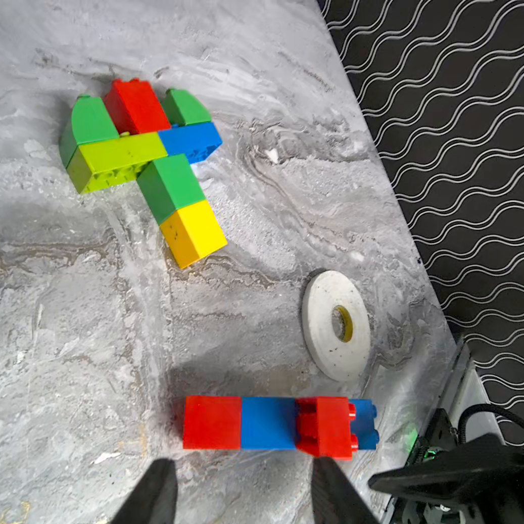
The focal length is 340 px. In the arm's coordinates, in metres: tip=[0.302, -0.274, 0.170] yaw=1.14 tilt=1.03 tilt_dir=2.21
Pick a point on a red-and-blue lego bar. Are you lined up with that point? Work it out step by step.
Red-and-blue lego bar: pixel (269, 423)
Spot straight below the gripper: (87, 453)
Error right in the image ≈ 0.099 m
Error up in the image ≈ 0.016 m
Image right, in the arm's axes = (cos(yaw), sin(yaw)) = (cos(1.14), sin(1.14)) = (0.418, 0.909)
Image up, in the arm's axes = (-sin(yaw), cos(yaw)) = (-0.909, 0.418)
Move = error right * image right + error up * image up = 0.099 * (0.418, 0.909) + 0.016 * (-0.909, 0.418) = (0.027, 0.097) m
Target = tip + move = (0.302, -0.274) + (0.027, 0.097) = (0.329, -0.177) m
Length of the move = sqrt(0.027^2 + 0.097^2) = 0.101 m
Lined up (within 0.02 m)? 0.101 >= 0.02, so no
